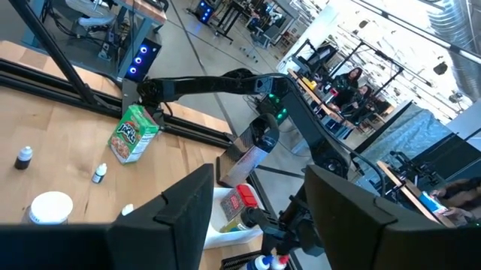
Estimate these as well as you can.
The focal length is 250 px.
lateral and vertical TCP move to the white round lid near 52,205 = left: 10.1 in; down: 5.7 in
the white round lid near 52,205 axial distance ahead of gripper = 6.6 in
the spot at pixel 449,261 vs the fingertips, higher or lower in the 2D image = lower
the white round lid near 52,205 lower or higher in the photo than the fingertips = lower
